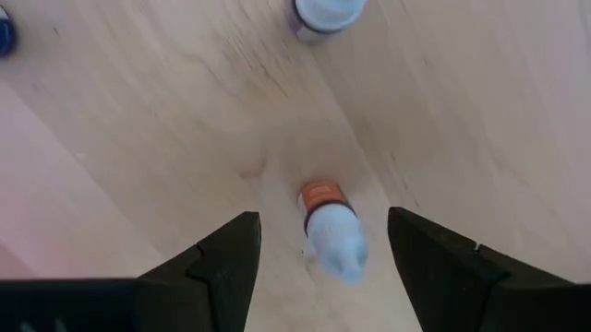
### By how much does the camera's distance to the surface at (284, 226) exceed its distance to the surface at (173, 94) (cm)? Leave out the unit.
2.1

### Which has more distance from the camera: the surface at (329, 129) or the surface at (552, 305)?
surface at (329, 129)

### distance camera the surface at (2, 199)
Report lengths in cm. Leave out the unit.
11.3

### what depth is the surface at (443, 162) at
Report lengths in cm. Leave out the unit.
12.7

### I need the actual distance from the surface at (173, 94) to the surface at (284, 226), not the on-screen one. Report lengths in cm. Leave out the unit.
6.9

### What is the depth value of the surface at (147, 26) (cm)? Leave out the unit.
10.0

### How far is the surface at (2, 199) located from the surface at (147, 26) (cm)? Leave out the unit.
8.7

